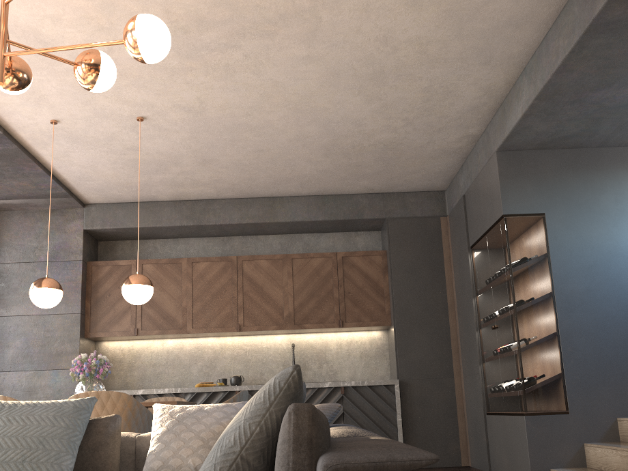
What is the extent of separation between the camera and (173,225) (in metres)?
6.76

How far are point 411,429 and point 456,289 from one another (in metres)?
1.56

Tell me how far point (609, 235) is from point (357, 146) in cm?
229

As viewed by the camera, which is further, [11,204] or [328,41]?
[11,204]

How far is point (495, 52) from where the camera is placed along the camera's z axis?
435 centimetres

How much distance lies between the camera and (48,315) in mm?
6450

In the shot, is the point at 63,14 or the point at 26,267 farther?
the point at 26,267

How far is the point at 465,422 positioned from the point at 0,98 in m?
5.18

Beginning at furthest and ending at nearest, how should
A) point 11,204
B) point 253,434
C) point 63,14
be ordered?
point 11,204
point 63,14
point 253,434

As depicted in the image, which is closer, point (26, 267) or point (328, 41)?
point (328, 41)

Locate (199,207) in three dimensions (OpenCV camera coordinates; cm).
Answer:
(-129, -31, 683)

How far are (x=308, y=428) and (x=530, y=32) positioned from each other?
3619 mm

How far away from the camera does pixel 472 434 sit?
5.91m

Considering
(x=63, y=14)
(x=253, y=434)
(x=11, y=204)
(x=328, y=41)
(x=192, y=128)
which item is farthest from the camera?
(x=11, y=204)

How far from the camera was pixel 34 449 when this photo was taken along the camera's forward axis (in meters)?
2.50

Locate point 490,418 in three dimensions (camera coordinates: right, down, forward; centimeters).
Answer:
(162, 167, 541)

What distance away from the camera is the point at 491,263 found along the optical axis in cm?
537

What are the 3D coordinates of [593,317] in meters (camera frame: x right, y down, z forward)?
(2.23, 0.66, 4.81)

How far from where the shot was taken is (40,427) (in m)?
2.58

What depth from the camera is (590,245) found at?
4.98 metres

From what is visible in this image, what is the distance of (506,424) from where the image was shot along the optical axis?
4.99 meters

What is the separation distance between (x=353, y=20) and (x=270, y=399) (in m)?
3.04

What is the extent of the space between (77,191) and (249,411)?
559cm
